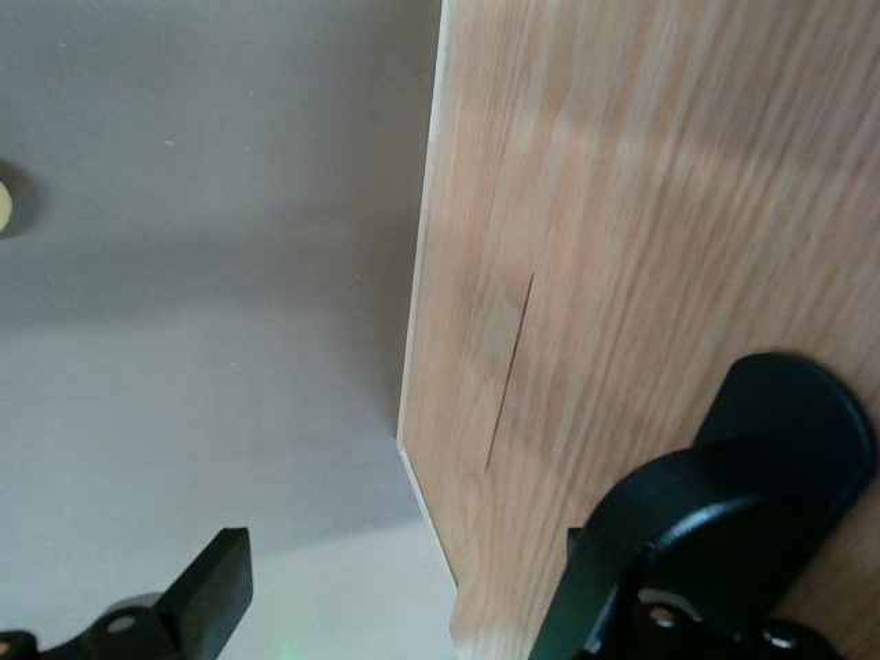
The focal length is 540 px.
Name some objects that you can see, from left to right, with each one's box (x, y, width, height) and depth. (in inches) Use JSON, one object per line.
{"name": "yellow round object", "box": [0, 182, 12, 50], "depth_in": 9.7}
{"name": "wooden board", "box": [400, 0, 480, 660], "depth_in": 6.3}

